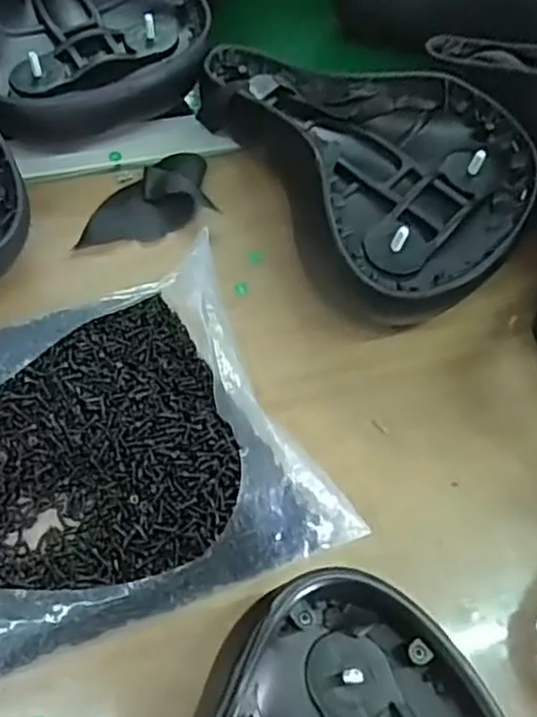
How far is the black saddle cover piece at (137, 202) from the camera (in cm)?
50.1
